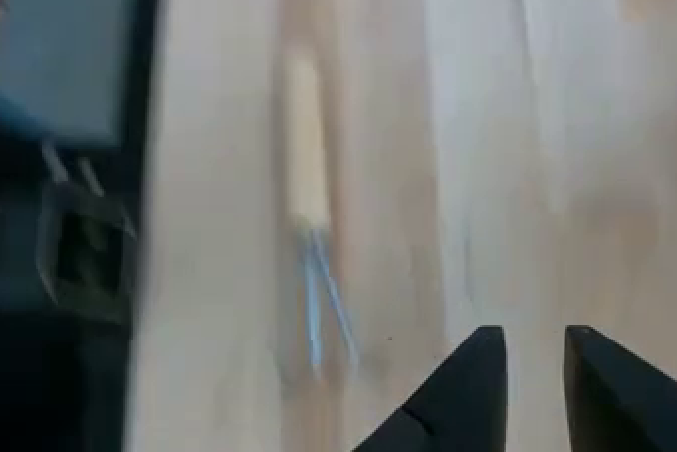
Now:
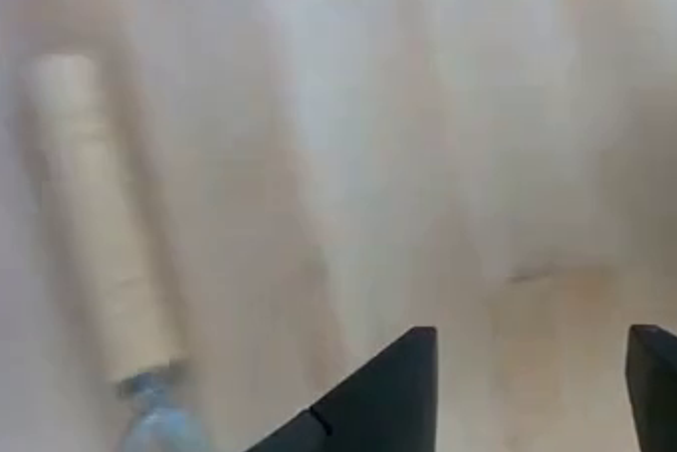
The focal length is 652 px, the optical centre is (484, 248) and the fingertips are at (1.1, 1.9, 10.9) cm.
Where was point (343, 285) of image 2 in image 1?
[448, 199]
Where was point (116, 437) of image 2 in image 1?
[287, 267]
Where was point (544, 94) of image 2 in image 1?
[613, 83]
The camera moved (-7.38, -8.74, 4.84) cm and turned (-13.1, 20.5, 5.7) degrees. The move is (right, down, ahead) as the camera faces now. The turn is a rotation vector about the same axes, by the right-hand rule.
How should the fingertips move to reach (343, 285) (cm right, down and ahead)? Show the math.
In image 1: (448, 199)
Lens distortion: small
With the camera's turn undone = (448, 199) rotated by (13.1, -20.5, -5.7) degrees = (176, 47)
Disparity in y = 47 - 285 = -238 px
Pixels from centre = 47 - 248 = -201 px
Depth = (focal length * move down - pixels from centre * move ahead) / disparity = (652 * (-8.74) - (-201) * 4.84) / (-238) = (-5698.48 - (-972.84)) / (-238) = -4725.64 / (-238) = 19.9 cm
Right of the camera = (x - centre x) * depth / focal length = (343 - 484) * 19.9 / 652 = -4.3 cm
Down from the camera = (y - centre y) * depth / focal length = (285 - 248) * 19.9 / 652 = 1.1 cm
Offset = (right, down, depth) - fingertips = (-4.3, 1.1, 19.9) - (1.1, 1.9, 10.9) = (-5.4, -0.8, 9.0) cm
If I closed now, would that point be between the fingertips? no
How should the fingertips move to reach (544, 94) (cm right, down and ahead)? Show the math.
In image 1: (613, 83)
Lens distortion: small
With the camera's turn undone = (613, 83) rotated by (13.1, -20.5, -5.7) degrees = (351, -91)
Disparity in x = 351 - 544 = -193 px
Pixels from centre = 351 - 484 = -133 px
Depth = (focal length * move right - pixels from centre * move ahead) / disparity = (652 * (-7.38) - (-133) * 4.84) / (-193) = (-4811.76 - (-643.72)) / (-193) = -4168.04 / (-193) = 21.6 cm
Right of the camera = (x - centre x) * depth / focal length = (544 - 484) * 21.6 / 652 = 2.0 cm
Down from the camera = (y - centre y) * depth / focal length = (94 - 248) * 21.6 / 652 = -5.1 cm
Offset = (right, down, depth) - fingertips = (2.0, -5.1, 21.6) - (1.1, 1.9, 10.9) = (0.9, -7.0, 10.7) cm
If I closed now, would that point be between the fingertips? no
